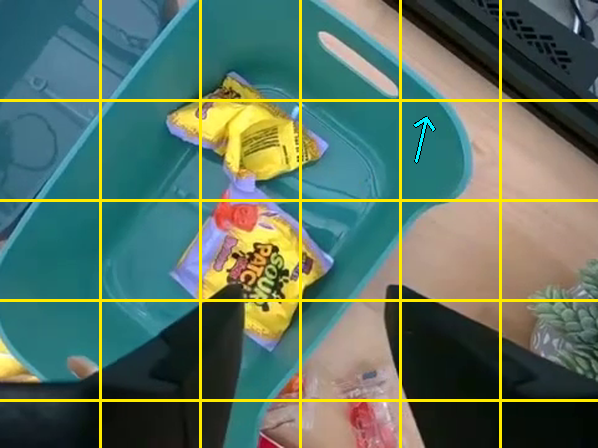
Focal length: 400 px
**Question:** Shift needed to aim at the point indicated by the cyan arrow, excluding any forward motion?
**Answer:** Right 2.2 inches, up 1.5 inches

